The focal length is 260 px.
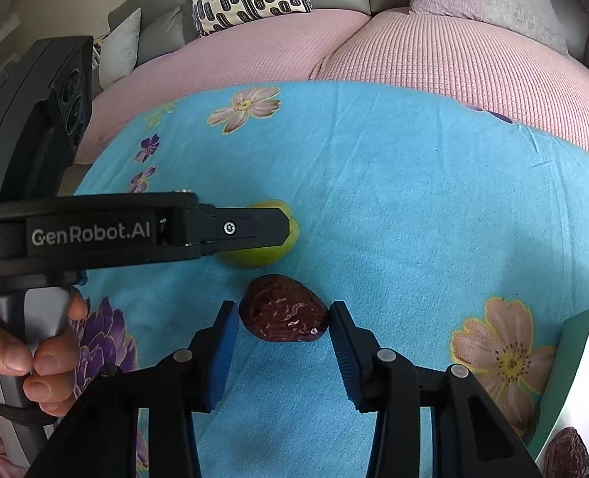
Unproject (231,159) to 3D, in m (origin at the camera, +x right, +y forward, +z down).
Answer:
(-0.054, 0.209, -0.070)

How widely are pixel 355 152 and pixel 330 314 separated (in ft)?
0.386

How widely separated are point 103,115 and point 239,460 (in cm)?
99.2

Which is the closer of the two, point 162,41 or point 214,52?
point 214,52

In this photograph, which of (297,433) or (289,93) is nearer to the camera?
(297,433)

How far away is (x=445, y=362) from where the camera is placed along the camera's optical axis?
0.326 ft

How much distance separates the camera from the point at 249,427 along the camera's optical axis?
10.6cm

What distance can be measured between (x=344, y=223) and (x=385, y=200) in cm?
3.0

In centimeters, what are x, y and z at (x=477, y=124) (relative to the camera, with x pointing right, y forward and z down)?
(15.4, 15.7, -9.6)

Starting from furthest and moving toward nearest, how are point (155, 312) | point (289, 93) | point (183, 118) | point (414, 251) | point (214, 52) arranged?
point (214, 52) > point (183, 118) > point (289, 93) > point (155, 312) > point (414, 251)

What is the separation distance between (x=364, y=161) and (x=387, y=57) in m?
0.212

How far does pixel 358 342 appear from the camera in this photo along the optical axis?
8.6cm

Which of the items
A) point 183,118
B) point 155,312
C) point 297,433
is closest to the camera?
point 297,433

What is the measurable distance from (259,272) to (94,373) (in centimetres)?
17.0

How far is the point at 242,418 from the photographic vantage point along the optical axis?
0.360 ft

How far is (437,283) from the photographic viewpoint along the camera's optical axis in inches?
4.69

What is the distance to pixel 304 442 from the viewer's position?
97 mm

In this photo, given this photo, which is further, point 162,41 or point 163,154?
point 162,41

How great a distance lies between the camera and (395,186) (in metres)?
0.153

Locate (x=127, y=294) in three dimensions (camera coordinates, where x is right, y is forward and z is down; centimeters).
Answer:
(-13.4, 17.1, 4.5)

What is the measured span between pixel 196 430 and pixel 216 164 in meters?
0.206

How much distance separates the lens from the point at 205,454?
10.0 centimetres

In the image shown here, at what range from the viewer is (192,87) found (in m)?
0.375
